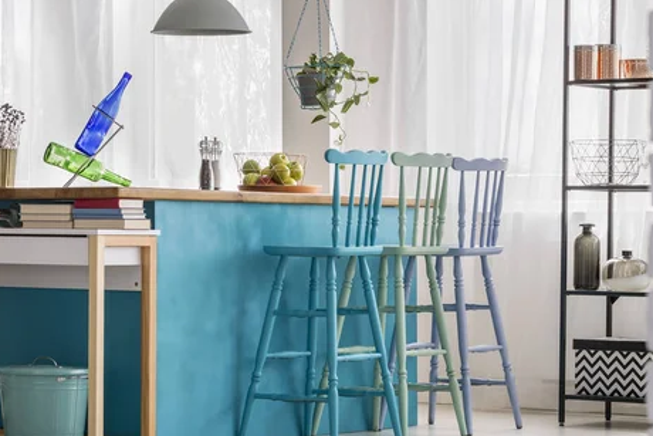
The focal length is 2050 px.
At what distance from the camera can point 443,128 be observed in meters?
9.11

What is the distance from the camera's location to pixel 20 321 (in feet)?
23.2

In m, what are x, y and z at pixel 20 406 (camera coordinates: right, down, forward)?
(-0.97, 0.60, 6.53)

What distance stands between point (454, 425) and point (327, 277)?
1337 mm

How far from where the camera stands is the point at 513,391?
7727mm

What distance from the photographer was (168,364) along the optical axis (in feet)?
21.5

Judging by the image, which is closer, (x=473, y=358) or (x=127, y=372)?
(x=127, y=372)

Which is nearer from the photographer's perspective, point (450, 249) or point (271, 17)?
point (450, 249)

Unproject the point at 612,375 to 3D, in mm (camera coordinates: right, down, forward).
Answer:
(1114, 614, 7981)

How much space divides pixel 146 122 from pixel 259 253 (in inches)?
93.4

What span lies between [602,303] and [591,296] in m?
0.06

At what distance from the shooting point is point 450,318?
904 cm

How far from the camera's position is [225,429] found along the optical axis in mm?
6895

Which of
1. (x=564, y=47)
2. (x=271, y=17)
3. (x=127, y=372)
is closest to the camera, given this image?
(x=127, y=372)

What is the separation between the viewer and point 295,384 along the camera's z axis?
729 centimetres

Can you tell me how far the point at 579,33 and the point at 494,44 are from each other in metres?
0.46

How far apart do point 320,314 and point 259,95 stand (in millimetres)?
3134

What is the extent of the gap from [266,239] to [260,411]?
1.96ft

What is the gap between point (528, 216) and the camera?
28.6ft

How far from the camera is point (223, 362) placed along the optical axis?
6.87 m

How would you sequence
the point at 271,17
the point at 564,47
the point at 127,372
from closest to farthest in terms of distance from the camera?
the point at 127,372, the point at 564,47, the point at 271,17

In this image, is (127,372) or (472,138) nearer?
(127,372)

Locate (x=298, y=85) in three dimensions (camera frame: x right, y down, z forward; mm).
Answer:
(-113, -537, 8361)
